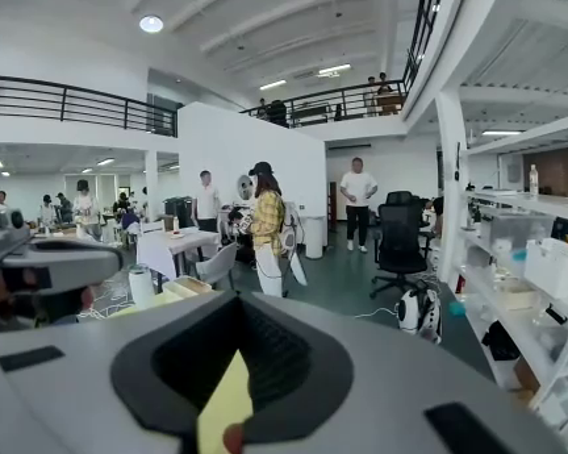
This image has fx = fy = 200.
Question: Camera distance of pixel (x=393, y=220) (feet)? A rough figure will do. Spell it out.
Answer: Eight feet.

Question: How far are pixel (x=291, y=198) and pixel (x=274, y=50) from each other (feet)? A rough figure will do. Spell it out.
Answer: Eighteen feet.

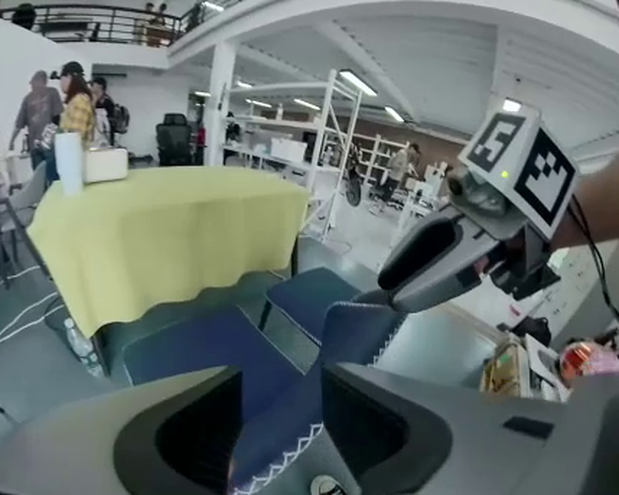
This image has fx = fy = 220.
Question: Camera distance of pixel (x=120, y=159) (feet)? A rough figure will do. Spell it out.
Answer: Two feet.

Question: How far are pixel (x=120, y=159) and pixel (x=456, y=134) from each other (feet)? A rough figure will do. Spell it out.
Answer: Twenty-four feet.

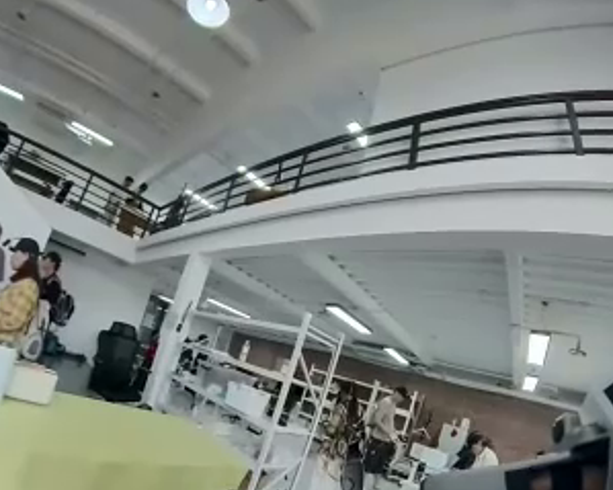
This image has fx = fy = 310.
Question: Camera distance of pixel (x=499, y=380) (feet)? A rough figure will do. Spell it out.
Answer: Nineteen feet.

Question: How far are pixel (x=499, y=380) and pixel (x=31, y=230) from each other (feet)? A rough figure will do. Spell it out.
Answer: Twenty-seven feet.

